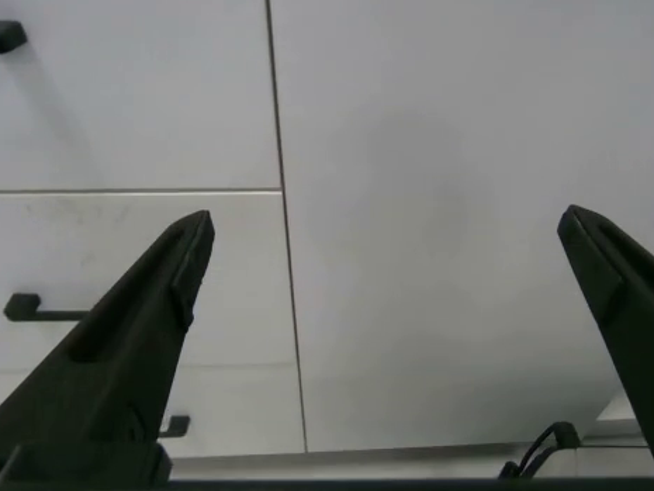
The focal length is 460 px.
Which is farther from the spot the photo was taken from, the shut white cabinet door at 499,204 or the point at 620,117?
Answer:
In this photo, of the shut white cabinet door at 499,204 and the point at 620,117, the more distant one is the shut white cabinet door at 499,204.
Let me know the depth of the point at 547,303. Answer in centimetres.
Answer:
The estimated depth of the point at 547,303 from the camera is 43.4 centimeters.
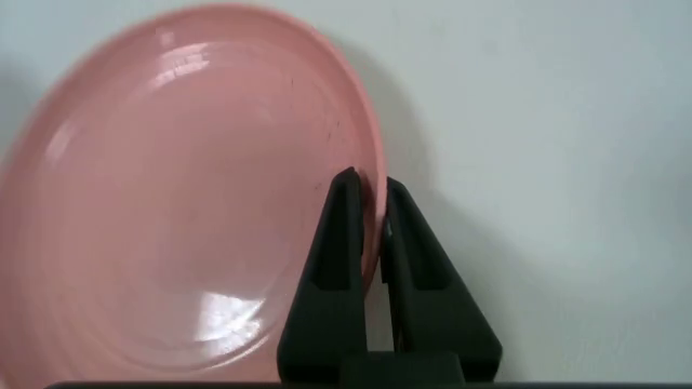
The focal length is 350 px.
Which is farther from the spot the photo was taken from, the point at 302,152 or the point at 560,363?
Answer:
In this photo, of the point at 302,152 and the point at 560,363, the more distant one is the point at 302,152.
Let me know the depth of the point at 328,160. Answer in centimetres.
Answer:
The estimated depth of the point at 328,160 from the camera is 14.0 centimeters.
